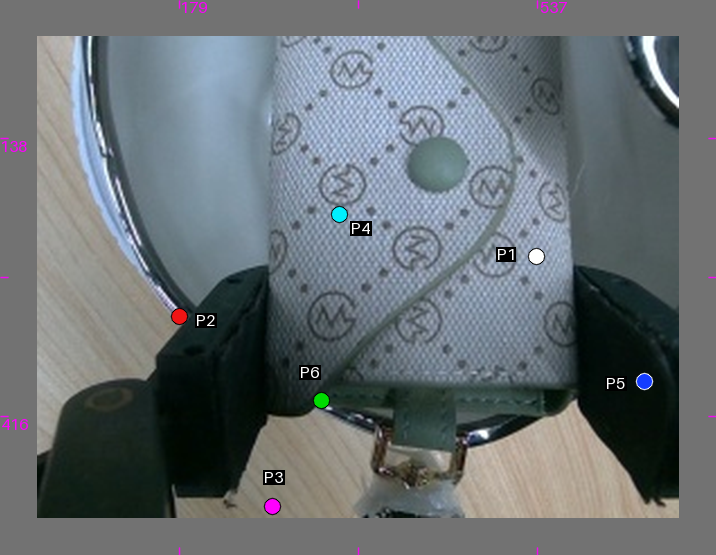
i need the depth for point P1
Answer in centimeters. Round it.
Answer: From the lens, point P1 is about 8 cm away.
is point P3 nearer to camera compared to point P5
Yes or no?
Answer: no
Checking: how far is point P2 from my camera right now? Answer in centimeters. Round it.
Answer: From the lens, point P2 is about 10 cm away.
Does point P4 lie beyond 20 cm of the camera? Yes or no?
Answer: no
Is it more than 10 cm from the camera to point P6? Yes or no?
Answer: no
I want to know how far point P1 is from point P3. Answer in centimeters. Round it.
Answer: Going straight from point P1 to point P3 covers 16 cm.
